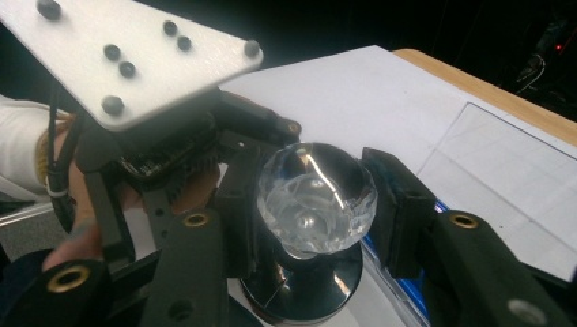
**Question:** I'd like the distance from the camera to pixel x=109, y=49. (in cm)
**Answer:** about 8.9 cm

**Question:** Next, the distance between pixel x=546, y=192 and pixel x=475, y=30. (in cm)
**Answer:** about 123.6 cm

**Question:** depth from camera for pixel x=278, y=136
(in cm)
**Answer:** about 16.5 cm

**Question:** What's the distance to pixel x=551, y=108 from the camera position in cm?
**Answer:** about 155.9 cm

